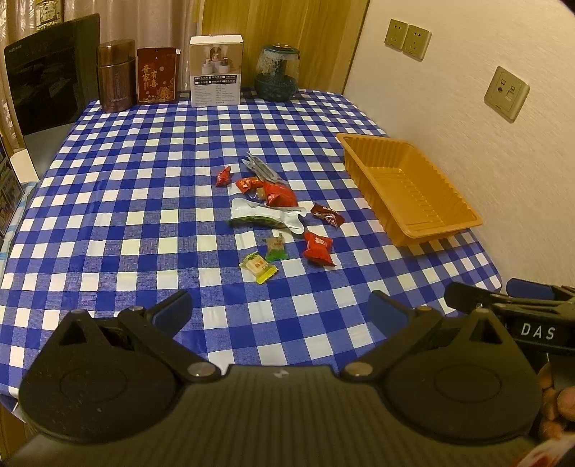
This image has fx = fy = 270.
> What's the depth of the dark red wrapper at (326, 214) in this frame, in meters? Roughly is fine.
0.42
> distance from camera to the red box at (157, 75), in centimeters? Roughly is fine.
58
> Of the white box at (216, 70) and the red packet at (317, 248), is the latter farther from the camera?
No.
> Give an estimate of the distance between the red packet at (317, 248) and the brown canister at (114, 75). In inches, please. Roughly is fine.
26
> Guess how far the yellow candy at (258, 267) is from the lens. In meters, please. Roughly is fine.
0.34
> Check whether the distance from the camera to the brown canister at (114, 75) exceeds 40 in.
No.
